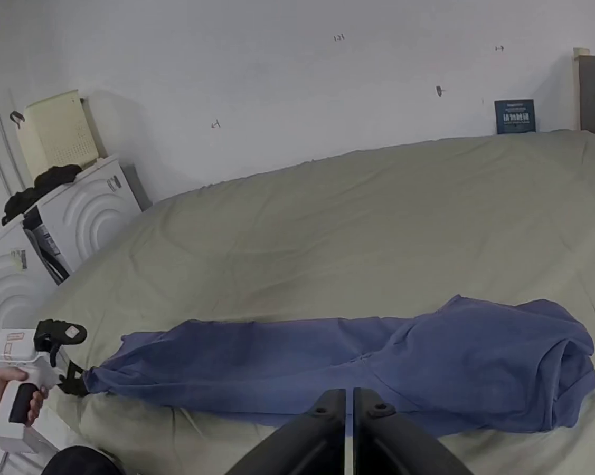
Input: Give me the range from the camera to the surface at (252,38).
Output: 109.0 cm.
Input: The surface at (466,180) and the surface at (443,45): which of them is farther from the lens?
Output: The surface at (443,45).
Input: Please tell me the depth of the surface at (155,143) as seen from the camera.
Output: 147.8 cm.
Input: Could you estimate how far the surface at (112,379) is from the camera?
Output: 34.8 cm.
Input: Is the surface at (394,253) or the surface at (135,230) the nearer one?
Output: The surface at (394,253).
